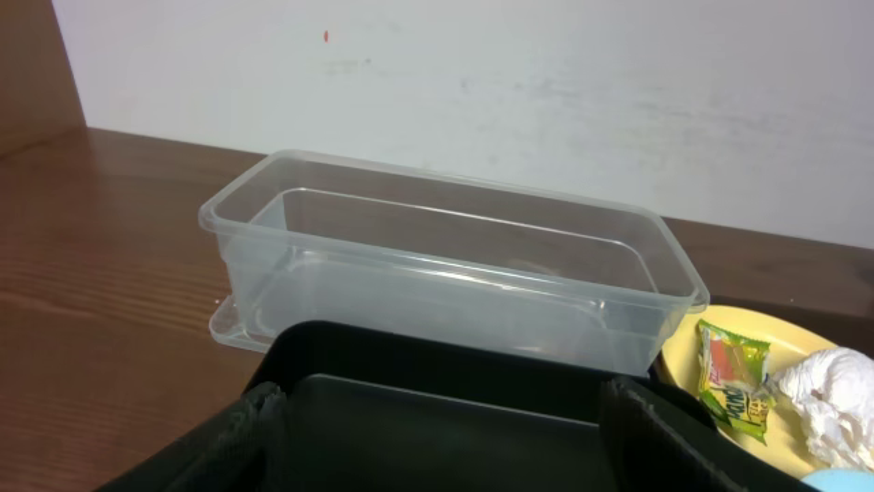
Where does the yellow plate near (794, 340) sit laterally compared with the fingertips? I need it in m. Return JSON. Count left as positive.
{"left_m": -0.307}
How far forward must the end effector still travel before its fingertips come level with the yellow plate near (794, 340)? I need it in m. Return JSON.
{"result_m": 0.236}
